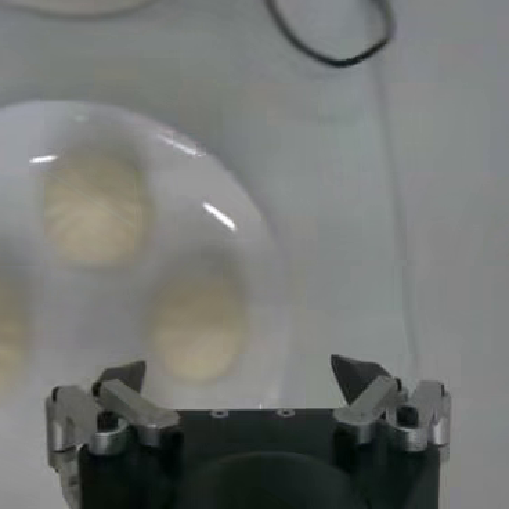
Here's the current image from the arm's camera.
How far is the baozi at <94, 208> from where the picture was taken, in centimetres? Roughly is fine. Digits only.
34
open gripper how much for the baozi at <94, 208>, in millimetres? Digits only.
76
